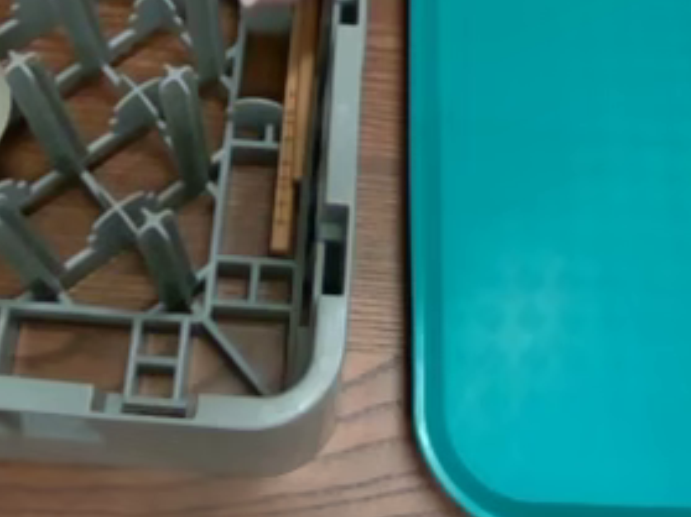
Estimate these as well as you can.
Question: Which is closer: pixel <75, 280>, pixel <476, 3>?
Answer: Pixel <75, 280> is nearer the lens.

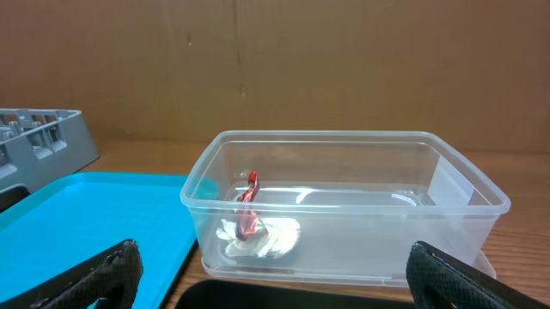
Question: Which is closer: the tub located at <345, 172>, the cardboard wall located at <275, 59>?
Answer: The tub is nearer the lens.

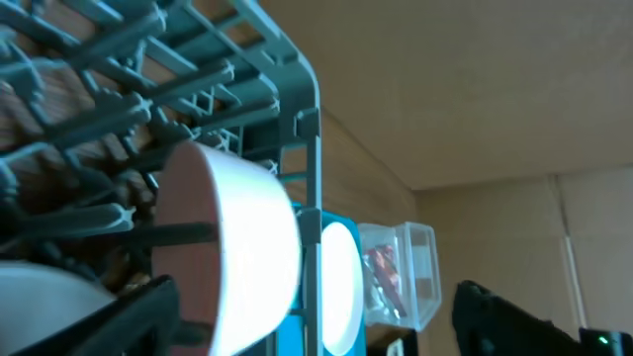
Question: Which is closer: pixel <580, 160>, the dish located at <227, 246>?
Answer: The dish located at <227, 246> is nearer the lens.

